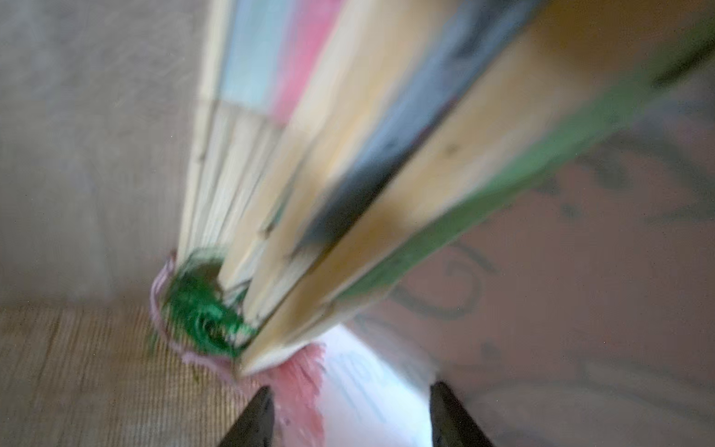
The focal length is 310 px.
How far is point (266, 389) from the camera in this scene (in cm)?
8.9

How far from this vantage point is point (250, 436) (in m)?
0.073

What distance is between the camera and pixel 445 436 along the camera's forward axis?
8.0 cm

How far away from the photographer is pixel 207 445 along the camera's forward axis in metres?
0.250

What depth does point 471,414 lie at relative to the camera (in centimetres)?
9.6

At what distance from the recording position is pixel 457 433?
7.4cm

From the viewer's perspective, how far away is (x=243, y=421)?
75mm
